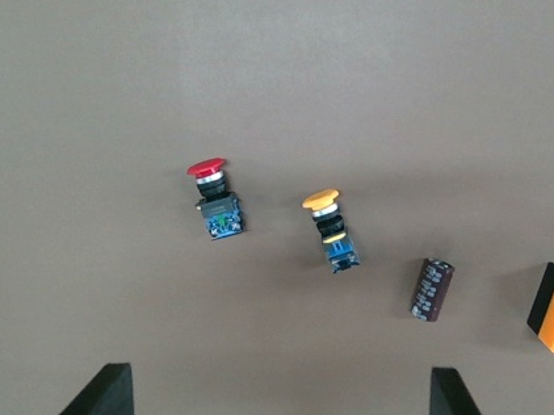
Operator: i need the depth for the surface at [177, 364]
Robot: 58.8 cm
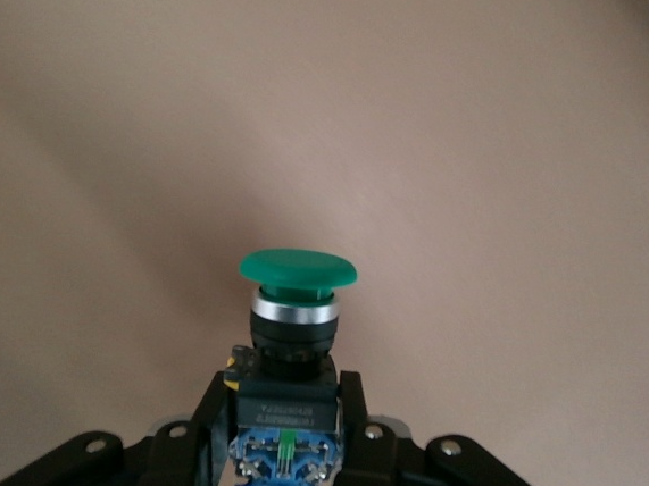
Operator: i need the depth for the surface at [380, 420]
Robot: 13.0 cm
